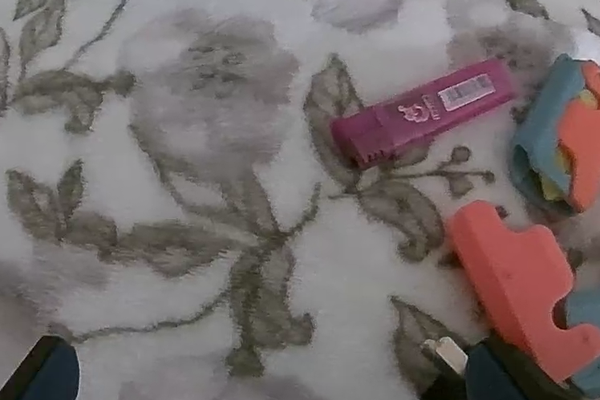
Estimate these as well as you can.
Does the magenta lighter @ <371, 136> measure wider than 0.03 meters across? no
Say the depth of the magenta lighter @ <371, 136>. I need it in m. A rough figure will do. 0.17 meters
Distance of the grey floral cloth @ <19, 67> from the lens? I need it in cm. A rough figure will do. 17 centimeters
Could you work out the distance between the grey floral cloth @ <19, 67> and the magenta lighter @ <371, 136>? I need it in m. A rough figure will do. 0.13 meters
